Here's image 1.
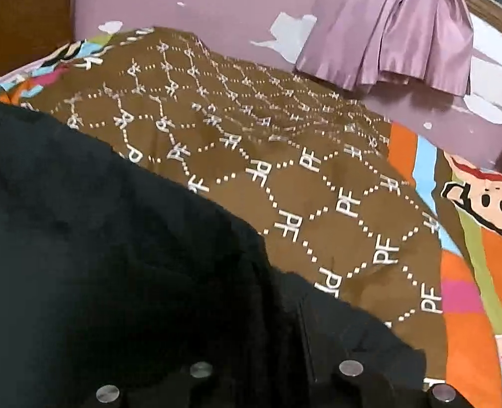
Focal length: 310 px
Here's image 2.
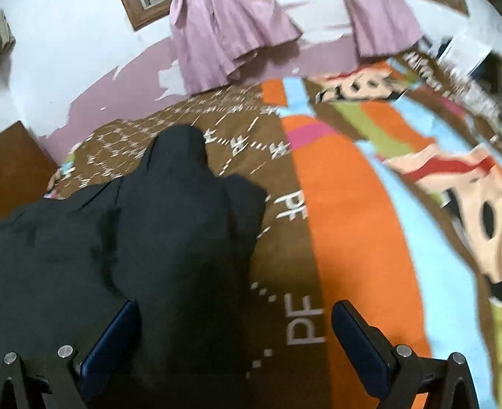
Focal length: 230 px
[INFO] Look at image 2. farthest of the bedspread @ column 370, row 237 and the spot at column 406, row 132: the spot at column 406, row 132
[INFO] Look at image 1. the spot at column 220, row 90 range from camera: 0.648 meters
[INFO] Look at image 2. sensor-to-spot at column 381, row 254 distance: 0.131 meters
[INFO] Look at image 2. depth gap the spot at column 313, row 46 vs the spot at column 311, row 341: 0.661 meters
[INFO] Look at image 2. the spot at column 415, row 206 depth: 0.152 meters
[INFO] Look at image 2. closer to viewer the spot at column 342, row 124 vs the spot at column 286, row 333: the spot at column 286, row 333
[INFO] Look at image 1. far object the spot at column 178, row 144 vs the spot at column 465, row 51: the spot at column 465, row 51
